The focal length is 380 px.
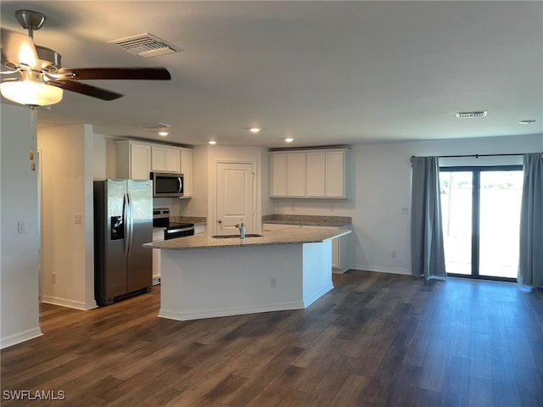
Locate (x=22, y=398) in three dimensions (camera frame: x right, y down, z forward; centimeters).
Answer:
(-176, 138, 272)

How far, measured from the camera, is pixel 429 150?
21.0 ft

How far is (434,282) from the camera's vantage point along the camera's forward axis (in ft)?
19.9

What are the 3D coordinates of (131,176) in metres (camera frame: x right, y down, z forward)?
(-2.09, -0.40, 5.73)

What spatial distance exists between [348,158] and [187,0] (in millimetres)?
5557

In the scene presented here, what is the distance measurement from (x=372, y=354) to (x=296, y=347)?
2.28ft

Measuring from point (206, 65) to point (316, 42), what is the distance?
78 centimetres

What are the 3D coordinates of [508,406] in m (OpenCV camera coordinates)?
(1.62, 1.39, 2.62)

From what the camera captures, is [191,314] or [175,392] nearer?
[175,392]

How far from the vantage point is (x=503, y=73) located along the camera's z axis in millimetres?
2711

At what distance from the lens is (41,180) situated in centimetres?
502

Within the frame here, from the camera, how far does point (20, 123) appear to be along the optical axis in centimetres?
379

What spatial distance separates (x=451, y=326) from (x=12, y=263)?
4550mm

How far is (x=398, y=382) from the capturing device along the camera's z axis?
9.62 feet

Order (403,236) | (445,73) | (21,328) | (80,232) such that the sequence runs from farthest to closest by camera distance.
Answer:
(403,236) → (80,232) → (21,328) → (445,73)

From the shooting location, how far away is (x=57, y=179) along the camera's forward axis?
194 inches

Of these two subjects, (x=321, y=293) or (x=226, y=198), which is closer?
(x=321, y=293)

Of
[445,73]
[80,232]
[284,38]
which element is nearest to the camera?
[284,38]

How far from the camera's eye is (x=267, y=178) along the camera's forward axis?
751 cm

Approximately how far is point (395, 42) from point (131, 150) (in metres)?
4.55

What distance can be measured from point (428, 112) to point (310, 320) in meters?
2.59

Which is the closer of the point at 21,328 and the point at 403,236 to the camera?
the point at 21,328

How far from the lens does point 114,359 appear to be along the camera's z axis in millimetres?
3357
